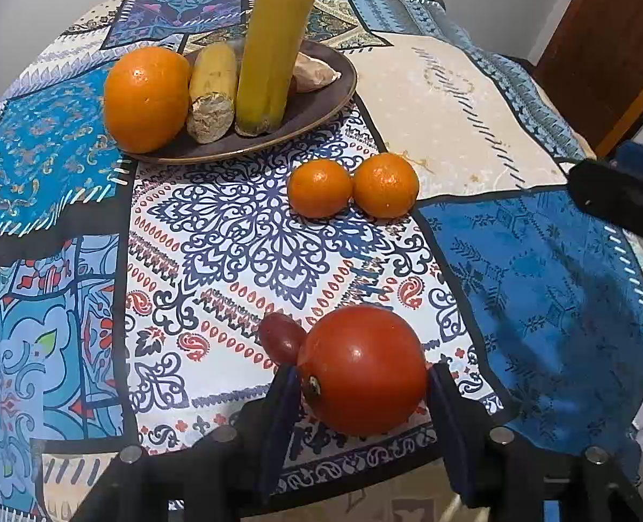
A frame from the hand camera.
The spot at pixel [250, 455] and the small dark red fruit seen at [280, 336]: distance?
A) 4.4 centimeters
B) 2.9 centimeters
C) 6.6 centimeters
C) 6.6 centimeters
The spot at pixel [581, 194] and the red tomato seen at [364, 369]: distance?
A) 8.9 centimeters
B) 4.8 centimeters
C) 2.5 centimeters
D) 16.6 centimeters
A) 8.9 centimeters
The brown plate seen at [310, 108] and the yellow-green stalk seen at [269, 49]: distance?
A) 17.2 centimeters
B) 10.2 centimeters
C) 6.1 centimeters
C) 6.1 centimeters
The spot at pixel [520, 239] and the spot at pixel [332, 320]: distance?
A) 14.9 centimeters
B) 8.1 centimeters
A) 14.9 centimeters
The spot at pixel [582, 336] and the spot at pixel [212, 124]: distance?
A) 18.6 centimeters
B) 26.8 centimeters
B) 26.8 centimeters
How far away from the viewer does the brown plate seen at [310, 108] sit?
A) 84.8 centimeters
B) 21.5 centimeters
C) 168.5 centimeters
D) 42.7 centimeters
B) 21.5 centimeters
